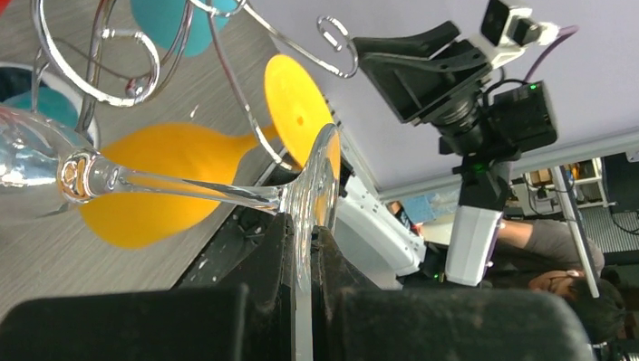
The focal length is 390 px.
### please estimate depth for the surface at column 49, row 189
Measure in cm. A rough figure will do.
It's roughly 17 centimetres from the lens.

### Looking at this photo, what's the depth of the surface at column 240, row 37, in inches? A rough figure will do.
I'd estimate 29 inches.

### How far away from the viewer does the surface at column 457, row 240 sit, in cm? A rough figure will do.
About 56 centimetres from the camera.

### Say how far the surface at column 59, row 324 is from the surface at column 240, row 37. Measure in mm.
They're about 758 millimetres apart.

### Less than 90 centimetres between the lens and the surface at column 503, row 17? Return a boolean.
true

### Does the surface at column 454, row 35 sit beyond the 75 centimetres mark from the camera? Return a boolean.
false

